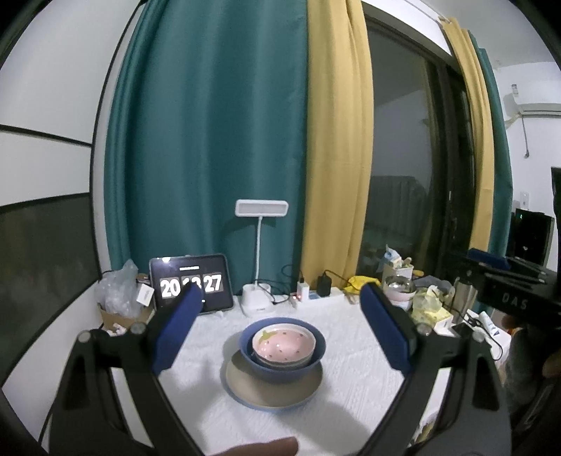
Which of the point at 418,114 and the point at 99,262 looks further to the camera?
the point at 418,114

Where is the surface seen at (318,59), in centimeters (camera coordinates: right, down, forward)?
(13.4, -56.0, 55.5)

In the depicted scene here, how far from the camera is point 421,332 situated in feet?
0.22

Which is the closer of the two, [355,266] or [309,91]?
[309,91]

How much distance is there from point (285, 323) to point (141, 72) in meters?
0.82

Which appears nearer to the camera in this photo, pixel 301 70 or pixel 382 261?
pixel 301 70

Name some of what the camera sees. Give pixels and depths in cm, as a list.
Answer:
- plate (274, 389): 33.5 cm
- worktop (350, 386): 34.4 cm
- bowls (282, 345): 41.1 cm

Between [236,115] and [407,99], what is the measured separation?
1141mm

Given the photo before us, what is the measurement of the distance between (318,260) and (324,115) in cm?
47.9

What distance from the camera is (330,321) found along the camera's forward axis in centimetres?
60.2

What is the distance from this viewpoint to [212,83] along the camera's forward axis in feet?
1.80

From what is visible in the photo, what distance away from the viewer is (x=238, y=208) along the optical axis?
0.57 meters

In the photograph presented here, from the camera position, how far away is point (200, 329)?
0.52 m

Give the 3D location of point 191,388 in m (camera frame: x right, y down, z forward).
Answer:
(-0.173, 0.322, 0.313)

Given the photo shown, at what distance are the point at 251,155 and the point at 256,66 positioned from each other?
300 mm

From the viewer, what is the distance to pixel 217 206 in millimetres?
659

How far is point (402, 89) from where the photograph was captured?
38.44 inches

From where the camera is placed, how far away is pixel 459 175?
3.042 feet
